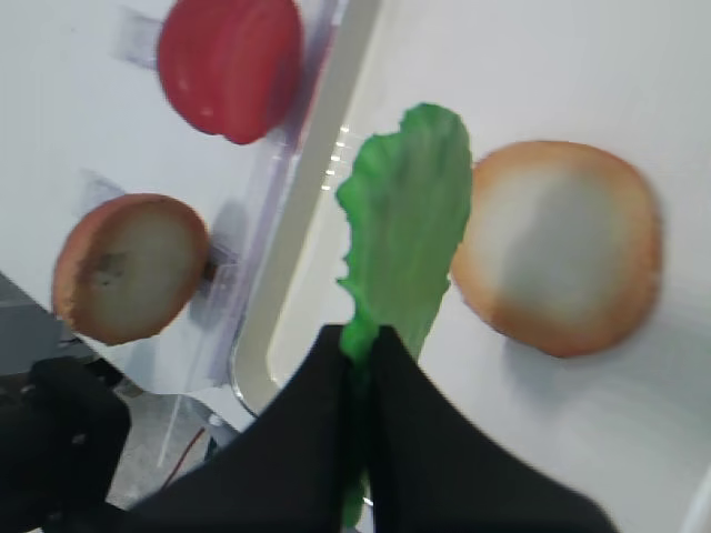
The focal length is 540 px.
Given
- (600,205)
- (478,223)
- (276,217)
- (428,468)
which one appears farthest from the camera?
(276,217)

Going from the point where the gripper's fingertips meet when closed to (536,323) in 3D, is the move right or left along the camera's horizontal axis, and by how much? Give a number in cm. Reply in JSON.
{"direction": "right", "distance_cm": 8.1}

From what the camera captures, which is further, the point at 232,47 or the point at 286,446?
the point at 232,47

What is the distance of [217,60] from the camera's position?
264 millimetres

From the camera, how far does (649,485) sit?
247mm

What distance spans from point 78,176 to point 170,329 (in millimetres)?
152

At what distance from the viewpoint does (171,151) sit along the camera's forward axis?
0.387 metres

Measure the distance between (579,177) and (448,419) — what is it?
19.1cm

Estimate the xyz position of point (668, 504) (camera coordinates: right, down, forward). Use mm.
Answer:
(138, 114, 244)

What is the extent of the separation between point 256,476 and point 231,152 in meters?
0.321

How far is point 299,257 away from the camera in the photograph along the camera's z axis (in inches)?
13.22

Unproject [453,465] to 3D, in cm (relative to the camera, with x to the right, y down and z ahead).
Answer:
(1.2, 2.6, 6.7)

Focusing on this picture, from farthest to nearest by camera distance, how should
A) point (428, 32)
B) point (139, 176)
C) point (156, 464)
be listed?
point (156, 464) > point (139, 176) > point (428, 32)

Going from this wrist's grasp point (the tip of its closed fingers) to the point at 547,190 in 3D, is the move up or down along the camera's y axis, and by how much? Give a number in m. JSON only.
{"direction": "up", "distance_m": 0.052}

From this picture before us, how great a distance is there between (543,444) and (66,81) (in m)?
0.435

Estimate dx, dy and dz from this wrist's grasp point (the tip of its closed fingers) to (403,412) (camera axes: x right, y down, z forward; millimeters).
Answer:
(7, -1, -41)

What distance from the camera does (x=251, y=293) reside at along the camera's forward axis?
1.091ft

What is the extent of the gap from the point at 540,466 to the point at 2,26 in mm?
546

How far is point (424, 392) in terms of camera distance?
3.48 inches

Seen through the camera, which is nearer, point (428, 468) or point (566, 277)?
point (428, 468)

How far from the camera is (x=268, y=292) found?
0.330 meters

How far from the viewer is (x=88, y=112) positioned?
0.428 meters

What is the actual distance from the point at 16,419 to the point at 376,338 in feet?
1.235

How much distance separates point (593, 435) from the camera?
0.258m

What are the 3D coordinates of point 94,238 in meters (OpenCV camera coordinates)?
(-0.136, -0.006, 0.282)

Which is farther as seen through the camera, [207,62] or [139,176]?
[139,176]

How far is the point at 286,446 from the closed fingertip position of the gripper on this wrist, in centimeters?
5.1
